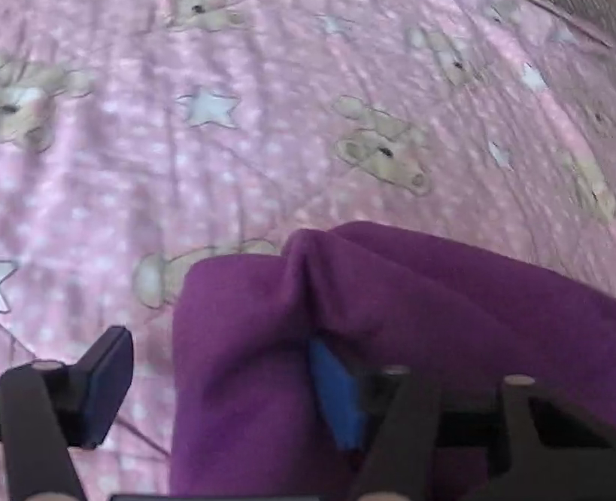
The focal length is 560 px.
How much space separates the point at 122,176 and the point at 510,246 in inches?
7.41

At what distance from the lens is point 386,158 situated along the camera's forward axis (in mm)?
266

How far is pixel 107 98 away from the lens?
0.218 meters

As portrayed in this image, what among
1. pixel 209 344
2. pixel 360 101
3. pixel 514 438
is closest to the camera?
pixel 514 438

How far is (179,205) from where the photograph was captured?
0.673ft

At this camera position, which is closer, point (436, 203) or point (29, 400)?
point (29, 400)

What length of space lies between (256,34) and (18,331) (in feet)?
0.655

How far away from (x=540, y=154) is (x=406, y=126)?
0.355 ft

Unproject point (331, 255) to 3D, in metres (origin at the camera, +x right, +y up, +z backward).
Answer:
(0.007, -0.002, -0.175)

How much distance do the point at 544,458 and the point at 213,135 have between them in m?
0.193

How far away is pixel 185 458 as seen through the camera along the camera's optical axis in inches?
5.61

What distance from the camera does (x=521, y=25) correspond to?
1.413ft

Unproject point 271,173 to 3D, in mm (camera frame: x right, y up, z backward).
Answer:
(-15, 32, -232)

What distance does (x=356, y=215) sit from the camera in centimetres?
23.9

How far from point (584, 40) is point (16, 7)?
49.2 centimetres

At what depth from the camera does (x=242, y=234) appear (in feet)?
0.690

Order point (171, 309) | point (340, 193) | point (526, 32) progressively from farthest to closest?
point (526, 32) → point (340, 193) → point (171, 309)

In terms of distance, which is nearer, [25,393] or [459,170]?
[25,393]

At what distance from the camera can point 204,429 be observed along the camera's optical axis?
145 mm

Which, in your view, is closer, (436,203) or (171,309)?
(171,309)

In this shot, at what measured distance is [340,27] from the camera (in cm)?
31.7

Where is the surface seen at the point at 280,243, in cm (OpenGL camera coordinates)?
(-1.1, 0.3, -21.5)

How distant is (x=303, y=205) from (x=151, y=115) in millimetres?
74
